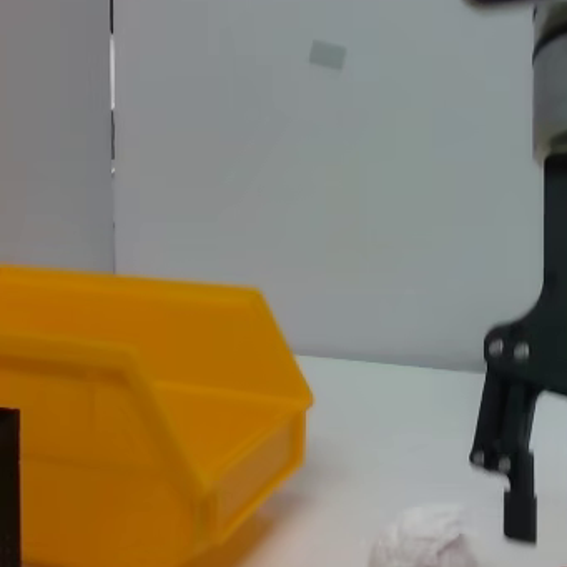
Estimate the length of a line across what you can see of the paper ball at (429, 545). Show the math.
Real size ≈ 4.7 cm
Endpoints: (373, 545), (471, 545)
Size in pixels = 471 − 373 = 98 px
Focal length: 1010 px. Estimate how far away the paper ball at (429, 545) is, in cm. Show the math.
Depth = focal length × real size / size in pixels = 1010 × 4.7 / 98 = 48.4 cm
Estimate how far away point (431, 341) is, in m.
0.861
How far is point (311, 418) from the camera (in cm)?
72.3
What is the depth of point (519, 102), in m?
0.822
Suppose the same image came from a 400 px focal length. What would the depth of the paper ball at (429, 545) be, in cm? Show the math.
Depth = focal length × real size / size in pixels = 400 × 4.7 / 98 = 19.2 cm
